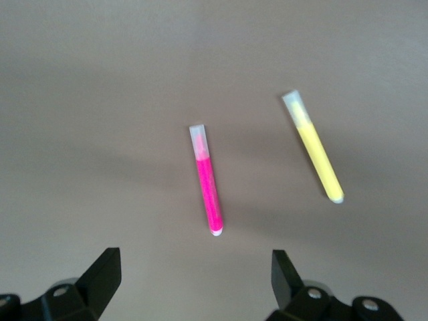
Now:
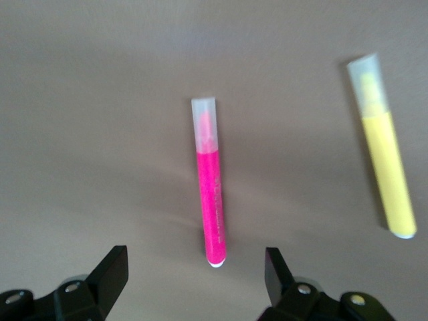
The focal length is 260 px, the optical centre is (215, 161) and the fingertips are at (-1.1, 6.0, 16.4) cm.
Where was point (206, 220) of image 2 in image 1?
[207, 204]
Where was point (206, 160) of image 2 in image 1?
[203, 164]
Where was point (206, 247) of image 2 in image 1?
[209, 221]
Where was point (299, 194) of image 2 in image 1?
[266, 178]
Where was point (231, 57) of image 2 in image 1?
[210, 99]
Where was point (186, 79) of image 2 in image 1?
[184, 114]
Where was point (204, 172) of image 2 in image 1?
[202, 172]
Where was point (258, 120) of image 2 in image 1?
[232, 135]
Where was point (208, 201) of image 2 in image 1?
[207, 191]
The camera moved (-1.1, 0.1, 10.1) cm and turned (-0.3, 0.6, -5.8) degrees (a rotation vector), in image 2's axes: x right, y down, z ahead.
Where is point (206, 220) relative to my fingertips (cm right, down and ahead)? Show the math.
Match in image 1: (207, 204)
Lens distortion: small
With the camera's turn undone = (207, 204) rotated by (0.3, -0.6, 5.8) degrees = (200, 201)
Disparity in y = 201 - 220 = -19 px
Pixels from centre = 201 - 161 = 40 px
Depth = (focal length * move down - pixels from centre * move ahead) / disparity = (260 * 0.1 - 40 * 10.1) / (-19) = (26 - 404) / (-19) = -378 / (-19) = 19.9 cm
Right of the camera = (x - centre x) * depth / focal length = (206 - 215) * 19.9 / 260 = -0.7 cm
Down from the camera = (y - centre y) * depth / focal length = (220 - 161) * 19.9 / 260 = 4.5 cm
From the fingertips = (right, down, depth) - fingertips = (-0.7, 4.5, 19.9) - (-1.1, 6.0, 16.4) = (0.4, -1.5, 3.5) cm
Would the fingertips close on that exact spot? no
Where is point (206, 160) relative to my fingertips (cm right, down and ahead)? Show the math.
Match in image 1: (203, 164)
Lens distortion: small
With the camera's turn undone = (203, 164) rotated by (0.3, -0.6, 5.8) degrees = (200, 161)
Disparity in x = 200 - 206 = -6 px, too small to triangulate
Depth by eye: about 17.7 cm
Right of the camera = (x - centre x) * depth / focal length = (206 - 215) * 17.7 / 260 = -0.6 cm
Down from the camera = (y - centre y) * depth / focal length = (160 - 161) * 17.7 / 260 = -0.1 cm
From the fingertips = (right, down, depth) - fingertips = (-0.6, -0.1, 17.7) - (-1.1, 6.0, 16.4) = (0.5, -6.1, 1.3) cm
Would the fingertips close on that exact spot? no
